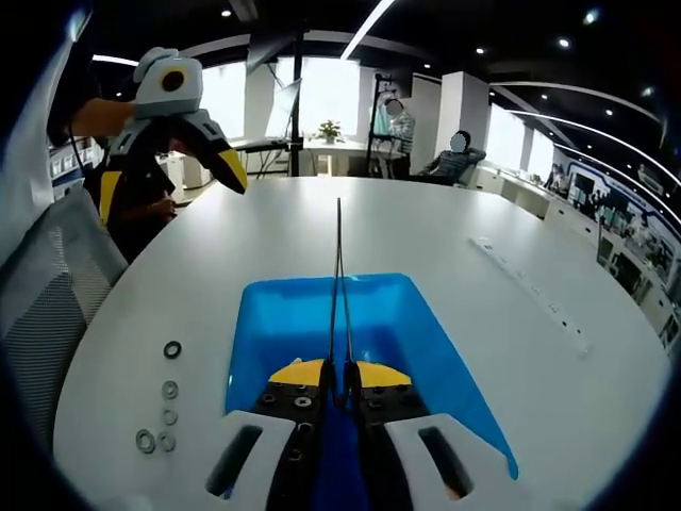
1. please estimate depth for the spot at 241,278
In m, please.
It's roughly 0.233 m from the lens.
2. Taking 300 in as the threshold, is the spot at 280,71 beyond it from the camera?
no
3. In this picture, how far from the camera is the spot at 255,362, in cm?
The depth is 13.0 cm.
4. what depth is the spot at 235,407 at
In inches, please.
I'd say 3.1 in.
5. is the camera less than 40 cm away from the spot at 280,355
yes
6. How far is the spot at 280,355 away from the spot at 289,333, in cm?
Somewhere around 1.9 cm.
